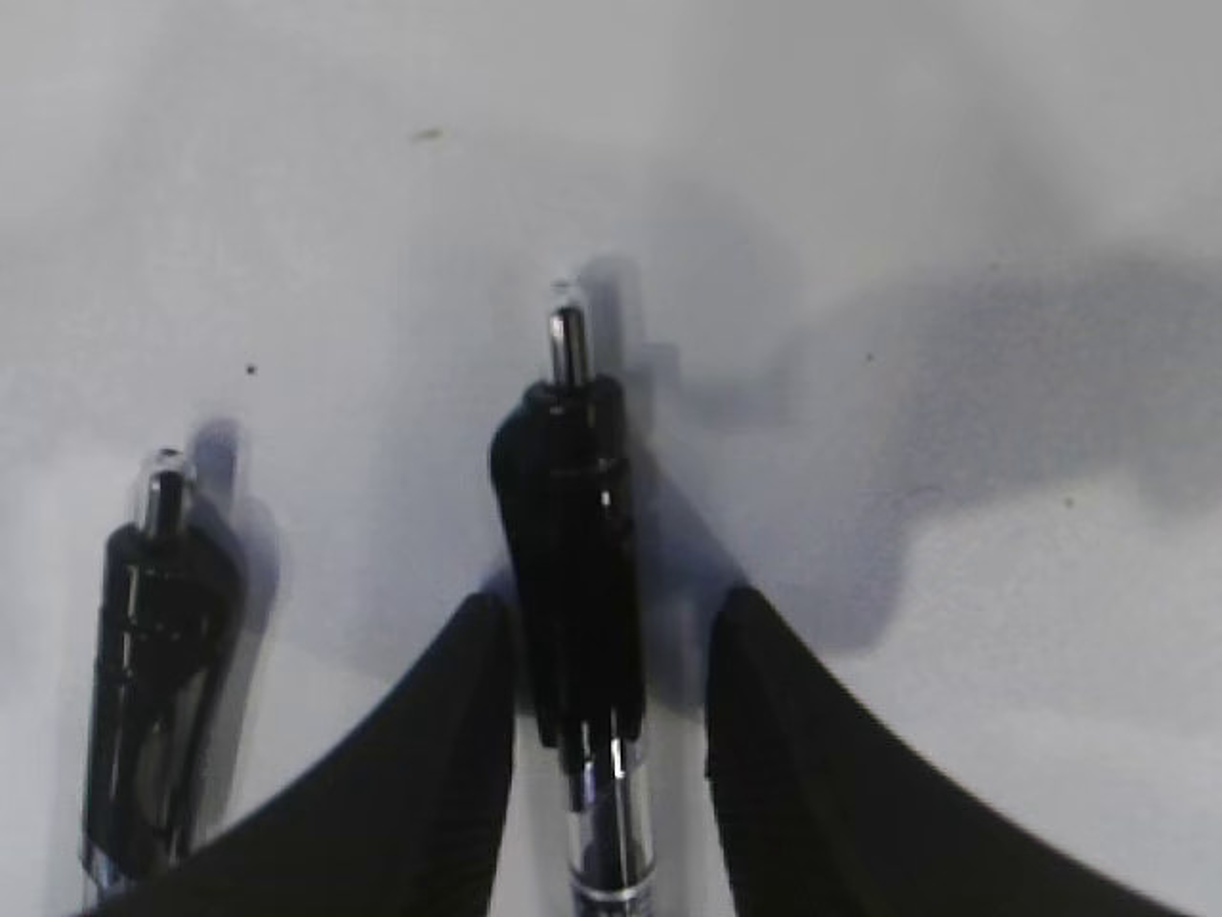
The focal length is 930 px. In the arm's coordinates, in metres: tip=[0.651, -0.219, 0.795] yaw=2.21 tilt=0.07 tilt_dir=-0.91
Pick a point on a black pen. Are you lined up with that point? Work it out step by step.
Black pen: at (583, 633)
Where the gripper would land: (606, 619)
Error right in the picture ≈ -0.002 m
Error up in the picture ≈ 0.005 m
Picture right, in the arm's axes = (cos(yaw), sin(yaw)) = (cos(2.21), sin(2.21)) = (-0.597, 0.803)
Picture up, in the arm's axes = (-sin(yaw), cos(yaw)) = (-0.803, -0.597)
Move = error right × picture right + error up × picture up = -0.002 × (-0.597, 0.803) + 0.005 × (-0.803, -0.597) = (-0.003, -0.005) m
New position = tip + move = (0.651, -0.219) + (-0.003, -0.005) = (0.648, -0.224) m
Length of the move = √((-0.003)² + (-0.005)²) = 0.006 m
Lined up (within 0.02 m)? 0.006 < 0.02, so yes
